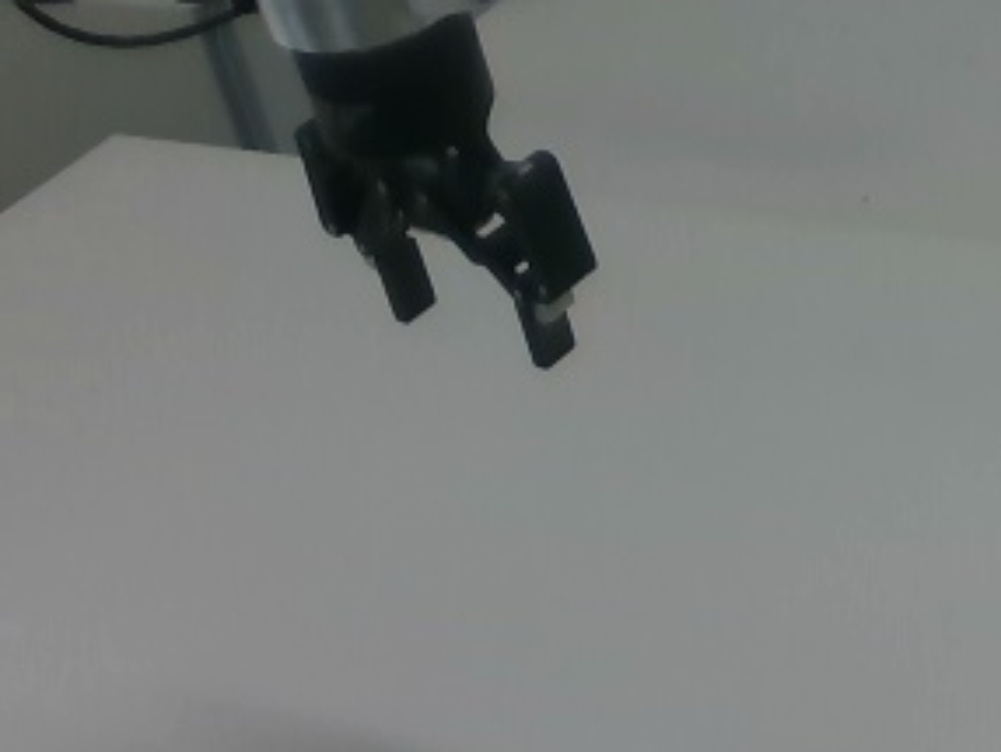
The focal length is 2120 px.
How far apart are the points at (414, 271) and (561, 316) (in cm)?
10.0
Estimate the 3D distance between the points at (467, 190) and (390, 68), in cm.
6.6
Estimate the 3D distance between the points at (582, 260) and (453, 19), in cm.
11.5
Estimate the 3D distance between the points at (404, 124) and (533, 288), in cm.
9.2
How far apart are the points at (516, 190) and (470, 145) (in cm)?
3.4
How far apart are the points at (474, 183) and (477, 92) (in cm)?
3.8
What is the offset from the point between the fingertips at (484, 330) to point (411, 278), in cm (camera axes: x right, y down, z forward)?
-3.7, -2.4, 1.6
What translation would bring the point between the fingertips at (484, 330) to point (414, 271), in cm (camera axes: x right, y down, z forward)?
-3.5, -2.8, 1.7
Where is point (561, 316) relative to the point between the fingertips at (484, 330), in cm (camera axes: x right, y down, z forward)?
4.0, -0.6, -4.5
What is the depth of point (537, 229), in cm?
88.5
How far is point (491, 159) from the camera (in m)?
0.899
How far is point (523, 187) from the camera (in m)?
0.876
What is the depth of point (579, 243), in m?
0.904
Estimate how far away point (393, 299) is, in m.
0.986
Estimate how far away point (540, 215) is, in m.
0.890
